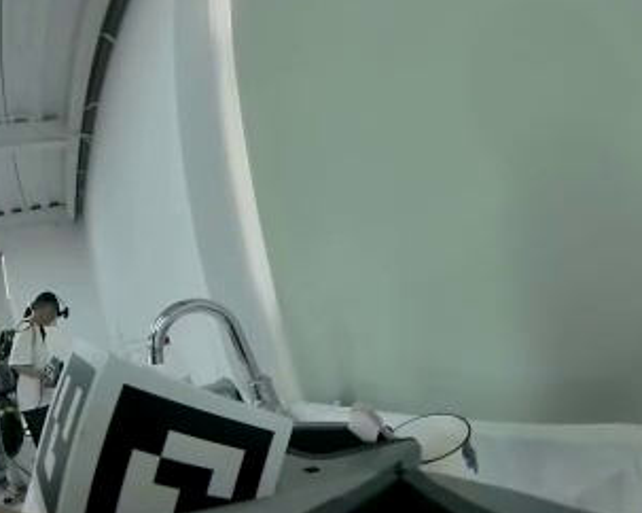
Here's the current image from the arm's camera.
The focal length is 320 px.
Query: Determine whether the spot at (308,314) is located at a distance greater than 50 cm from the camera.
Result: Yes.
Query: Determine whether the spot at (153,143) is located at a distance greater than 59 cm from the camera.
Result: Yes.
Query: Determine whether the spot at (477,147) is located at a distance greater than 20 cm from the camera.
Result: Yes.
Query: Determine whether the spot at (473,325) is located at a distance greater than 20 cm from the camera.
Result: Yes.
